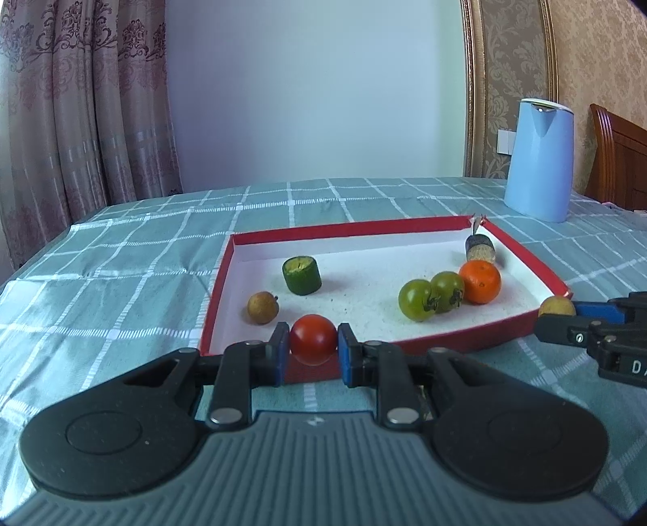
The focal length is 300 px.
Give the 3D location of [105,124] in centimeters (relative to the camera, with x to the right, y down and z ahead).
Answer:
(-71.1, -45.0, 76.7)

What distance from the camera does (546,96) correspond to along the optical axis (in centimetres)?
76.9

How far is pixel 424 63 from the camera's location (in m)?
0.907

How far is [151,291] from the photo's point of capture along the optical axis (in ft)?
0.954

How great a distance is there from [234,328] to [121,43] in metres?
1.255

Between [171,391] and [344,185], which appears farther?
[344,185]

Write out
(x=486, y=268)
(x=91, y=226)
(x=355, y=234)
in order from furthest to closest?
(x=91, y=226), (x=355, y=234), (x=486, y=268)

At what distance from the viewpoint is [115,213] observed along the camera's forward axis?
1.855 ft

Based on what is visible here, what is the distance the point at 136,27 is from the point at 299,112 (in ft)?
2.646

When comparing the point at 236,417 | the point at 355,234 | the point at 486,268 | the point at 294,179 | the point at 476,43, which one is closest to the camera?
the point at 236,417

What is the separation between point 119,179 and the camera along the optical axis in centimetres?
86.8

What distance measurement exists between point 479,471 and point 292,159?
122.2 centimetres

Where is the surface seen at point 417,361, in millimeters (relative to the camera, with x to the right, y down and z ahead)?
(34, 35, 92)

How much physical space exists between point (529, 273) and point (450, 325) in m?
0.129

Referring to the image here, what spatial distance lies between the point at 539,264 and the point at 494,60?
0.963 metres

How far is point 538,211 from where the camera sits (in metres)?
0.456

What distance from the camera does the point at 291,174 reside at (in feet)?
3.954

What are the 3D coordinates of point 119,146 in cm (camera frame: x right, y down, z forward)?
(-67.9, -38.1, 83.4)

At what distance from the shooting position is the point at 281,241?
341 mm

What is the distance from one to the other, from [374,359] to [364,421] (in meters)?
0.041

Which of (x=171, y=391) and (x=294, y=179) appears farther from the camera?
(x=294, y=179)

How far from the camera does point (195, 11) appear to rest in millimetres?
896

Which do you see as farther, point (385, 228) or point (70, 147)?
point (70, 147)
